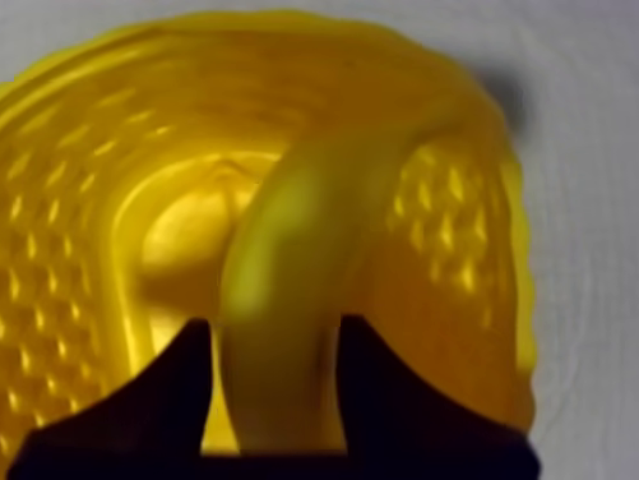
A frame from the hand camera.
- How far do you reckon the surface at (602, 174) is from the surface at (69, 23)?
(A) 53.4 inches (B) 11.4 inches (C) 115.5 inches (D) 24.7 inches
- (B)
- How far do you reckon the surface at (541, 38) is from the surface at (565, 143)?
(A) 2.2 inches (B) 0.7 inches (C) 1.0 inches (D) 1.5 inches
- (A)
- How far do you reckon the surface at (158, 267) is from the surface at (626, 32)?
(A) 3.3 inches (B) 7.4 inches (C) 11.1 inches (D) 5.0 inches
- (C)
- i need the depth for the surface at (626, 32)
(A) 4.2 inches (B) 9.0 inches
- (B)
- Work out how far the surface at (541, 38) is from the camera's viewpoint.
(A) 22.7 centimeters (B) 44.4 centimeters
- (A)
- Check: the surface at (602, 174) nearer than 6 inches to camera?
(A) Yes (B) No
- (B)
